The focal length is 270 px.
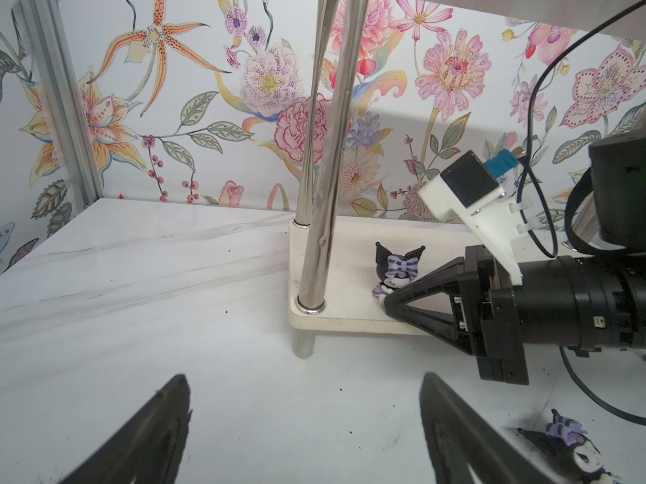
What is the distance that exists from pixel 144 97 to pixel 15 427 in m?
0.486

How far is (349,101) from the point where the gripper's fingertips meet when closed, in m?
0.159

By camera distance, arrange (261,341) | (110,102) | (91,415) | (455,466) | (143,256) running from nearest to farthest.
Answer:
(455,466) < (91,415) < (261,341) < (143,256) < (110,102)

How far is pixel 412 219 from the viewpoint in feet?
2.310

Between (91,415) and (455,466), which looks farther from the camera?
(91,415)

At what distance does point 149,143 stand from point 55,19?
0.204 meters

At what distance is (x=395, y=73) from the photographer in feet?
1.786

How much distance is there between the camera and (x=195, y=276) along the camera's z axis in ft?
1.212

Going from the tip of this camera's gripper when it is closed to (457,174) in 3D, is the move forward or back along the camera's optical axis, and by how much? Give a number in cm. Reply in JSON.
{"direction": "forward", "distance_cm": 10.6}

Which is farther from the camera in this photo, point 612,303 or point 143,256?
point 143,256

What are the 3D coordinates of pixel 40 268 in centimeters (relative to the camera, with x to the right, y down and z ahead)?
(-36.7, 3.3, 32.9)

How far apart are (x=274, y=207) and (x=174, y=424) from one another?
1.847 ft

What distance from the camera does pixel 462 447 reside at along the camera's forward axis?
7.5cm

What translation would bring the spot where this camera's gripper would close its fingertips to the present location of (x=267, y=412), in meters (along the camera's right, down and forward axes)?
(-0.044, 0.093, 0.148)

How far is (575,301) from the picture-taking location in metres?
0.191

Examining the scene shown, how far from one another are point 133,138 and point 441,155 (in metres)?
0.661

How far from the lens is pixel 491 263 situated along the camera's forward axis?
229 mm

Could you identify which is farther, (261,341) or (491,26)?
(491,26)

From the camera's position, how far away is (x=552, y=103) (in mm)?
626

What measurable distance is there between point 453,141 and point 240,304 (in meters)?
0.574

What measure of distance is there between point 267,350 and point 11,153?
1.539ft

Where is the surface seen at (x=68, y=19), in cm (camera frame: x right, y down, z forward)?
(-41.4, -33.8, 40.5)

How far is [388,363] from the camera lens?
12.20 inches

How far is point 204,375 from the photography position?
0.850 feet

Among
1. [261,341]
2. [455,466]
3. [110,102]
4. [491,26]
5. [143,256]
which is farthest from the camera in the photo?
[491,26]

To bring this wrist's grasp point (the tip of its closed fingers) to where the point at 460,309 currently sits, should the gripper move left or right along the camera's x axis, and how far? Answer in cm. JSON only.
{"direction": "right", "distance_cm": 11.8}

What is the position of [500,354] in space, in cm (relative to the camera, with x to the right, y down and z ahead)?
(11.8, 7.0, 19.3)
